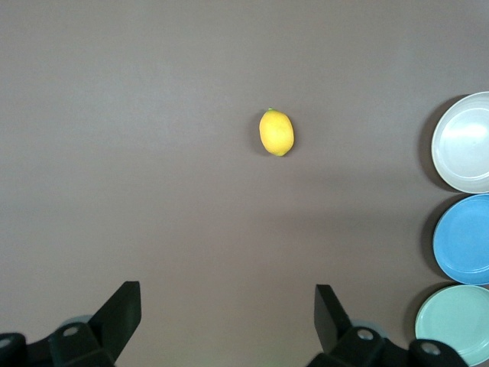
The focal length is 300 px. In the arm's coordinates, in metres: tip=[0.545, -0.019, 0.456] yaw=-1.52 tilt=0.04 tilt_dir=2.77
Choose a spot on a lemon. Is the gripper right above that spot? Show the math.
Lemon: pixel (276, 126)
Spot straight below the gripper: (246, 188)
Offset right in the image: about 0.060 m
Offset up in the image: about 0.122 m
Image right, in the arm's axes = (cos(yaw), sin(yaw)) = (cos(-1.52), sin(-1.52)) = (0.051, -0.999)
Image up, in the arm's axes = (-sin(yaw), cos(yaw)) = (0.999, 0.051)
Move = offset right * image right + offset up * image up = 0.060 * (0.051, -0.999) + 0.122 * (0.999, 0.051) = (0.125, -0.054) m
New position = tip + move = (0.545, -0.019) + (0.125, -0.054) = (0.670, -0.073) m
Distance to move = sqrt(0.125^2 + (-0.054)^2) = 0.136 m
Lined up (within 0.02 m)? 0.136 >= 0.02, so no
